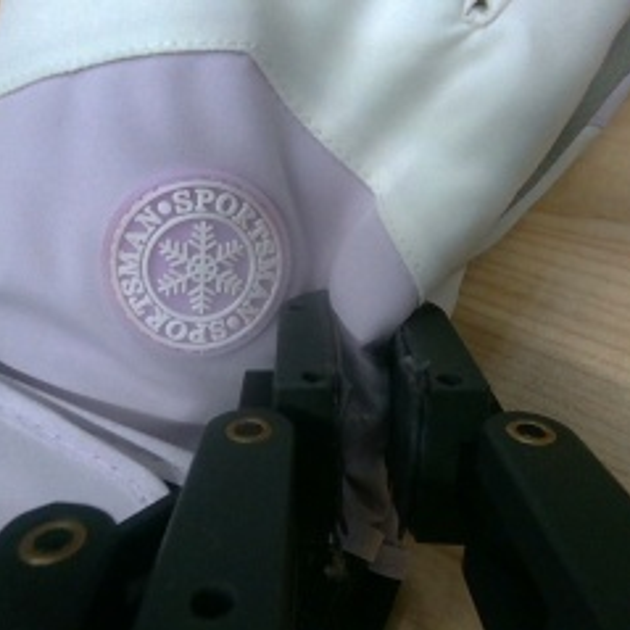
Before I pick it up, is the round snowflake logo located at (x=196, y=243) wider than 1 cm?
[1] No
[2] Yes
[2] Yes

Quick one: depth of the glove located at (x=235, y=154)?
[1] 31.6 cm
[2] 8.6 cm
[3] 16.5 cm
[2] 8.6 cm

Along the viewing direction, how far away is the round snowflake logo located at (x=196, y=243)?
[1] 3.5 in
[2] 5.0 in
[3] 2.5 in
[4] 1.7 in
[1] 3.5 in

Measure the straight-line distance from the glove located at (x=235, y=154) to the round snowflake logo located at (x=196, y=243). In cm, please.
1.5 cm

